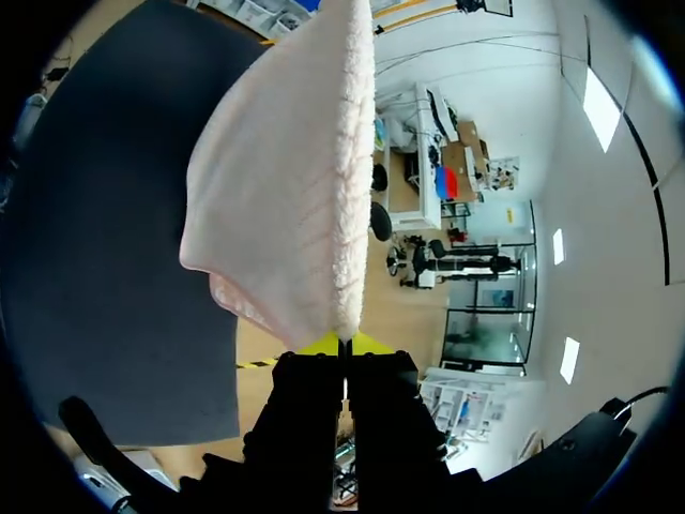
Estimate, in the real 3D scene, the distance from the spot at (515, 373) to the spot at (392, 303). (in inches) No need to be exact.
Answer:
approximately 125 in
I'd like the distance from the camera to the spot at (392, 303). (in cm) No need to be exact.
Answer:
approximately 259 cm
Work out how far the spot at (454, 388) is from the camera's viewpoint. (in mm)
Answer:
approximately 2811 mm
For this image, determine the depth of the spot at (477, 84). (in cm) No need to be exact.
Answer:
approximately 162 cm
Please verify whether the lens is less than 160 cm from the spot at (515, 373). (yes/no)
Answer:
no
